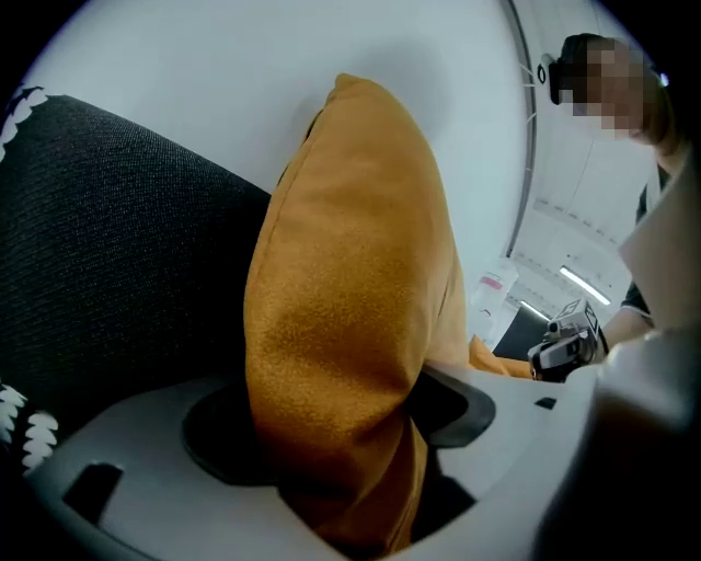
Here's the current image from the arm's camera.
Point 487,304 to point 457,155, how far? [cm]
101 cm
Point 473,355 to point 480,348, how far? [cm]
5 cm
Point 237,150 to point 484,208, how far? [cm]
86 cm
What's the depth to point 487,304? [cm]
91 cm
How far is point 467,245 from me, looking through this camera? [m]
0.59 m
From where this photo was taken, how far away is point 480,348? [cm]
64 cm
